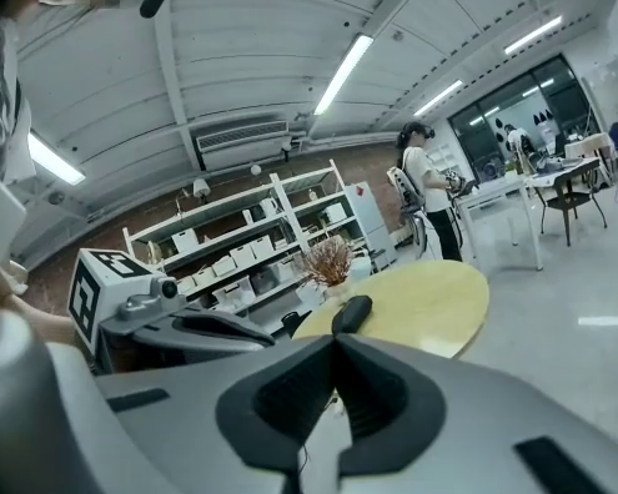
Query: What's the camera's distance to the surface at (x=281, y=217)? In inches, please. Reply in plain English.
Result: The surface at (x=281, y=217) appears at a camera distance of 98.8 in.
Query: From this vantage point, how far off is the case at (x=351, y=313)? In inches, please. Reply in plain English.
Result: From where the picture was taken, the case at (x=351, y=313) is about 17.9 in away.
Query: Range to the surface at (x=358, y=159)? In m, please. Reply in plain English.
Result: The camera sees the surface at (x=358, y=159) at a depth of 3.746 m.
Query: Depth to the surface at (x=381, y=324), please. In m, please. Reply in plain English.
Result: The z-distance from the camera to the surface at (x=381, y=324) is 0.426 m.
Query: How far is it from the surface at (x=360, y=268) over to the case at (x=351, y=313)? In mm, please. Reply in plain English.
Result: The vector from the surface at (x=360, y=268) to the case at (x=351, y=313) has a length of 906 mm.
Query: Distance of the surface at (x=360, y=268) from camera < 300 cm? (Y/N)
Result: Y.
